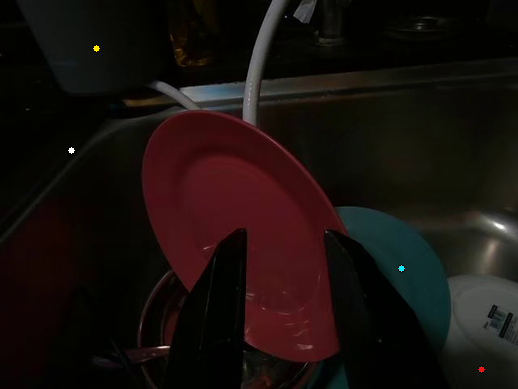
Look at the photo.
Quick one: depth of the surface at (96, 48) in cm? 29.3 cm
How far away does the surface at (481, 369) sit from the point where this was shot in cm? 27.3 cm
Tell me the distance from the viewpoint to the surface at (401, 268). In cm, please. 30.5 cm
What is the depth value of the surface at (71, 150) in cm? 28.7 cm
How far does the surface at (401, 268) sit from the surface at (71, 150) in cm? 31.6 cm
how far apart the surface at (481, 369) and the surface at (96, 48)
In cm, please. 43.2 cm
